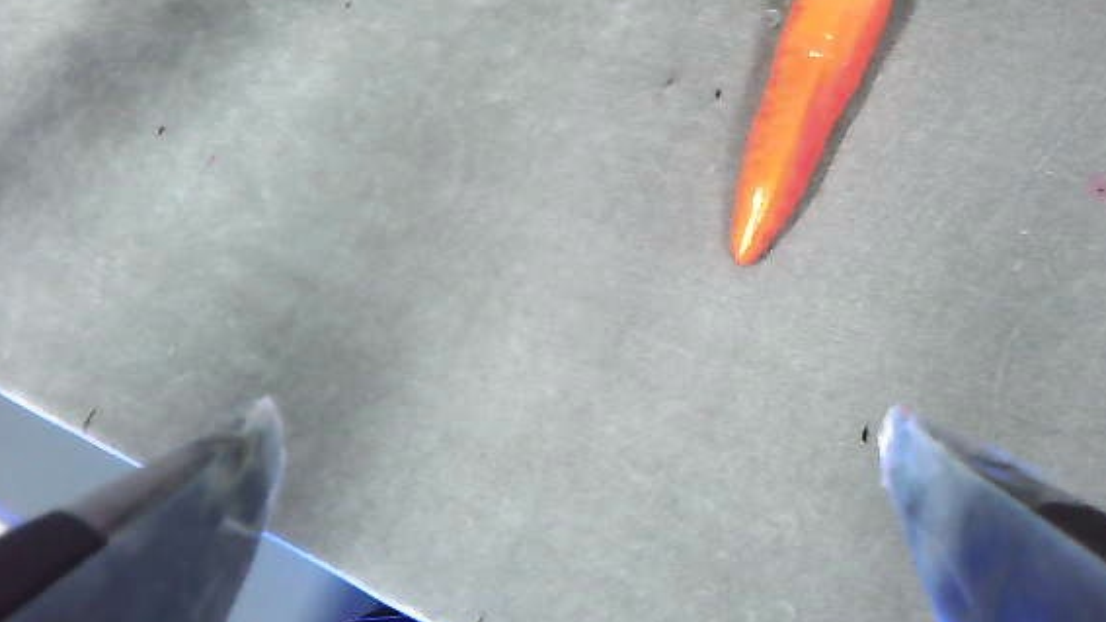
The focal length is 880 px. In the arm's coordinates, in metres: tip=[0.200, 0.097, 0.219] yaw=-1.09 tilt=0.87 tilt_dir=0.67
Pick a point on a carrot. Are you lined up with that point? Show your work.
Carrot: at (808, 90)
Where the gripper would land if lowered vertically: (707, 597)
Offset right in the image ≈ 0.054 m
Offset up in the image ≈ 0.188 m
Image right, in the arm's axes = (cos(yaw), sin(yaw)) = (cos(-1.09), sin(-1.09)) = (0.462, -0.887)
Image up, in the arm's axes = (-sin(yaw), cos(yaw)) = (0.887, 0.462)
Move = offset right · image right + offset up · image up = 0.054 · (0.462, -0.887) + 0.188 · (0.887, 0.462) = (0.192, 0.039) m
Target = tip + move = (0.200, 0.097) + (0.192, 0.039) = (0.392, 0.136) m
Distance to move = √(0.192² + 0.039²) = 0.196 m
Lined up (within 0.02 m)? 0.196 ≥ 0.02, so no
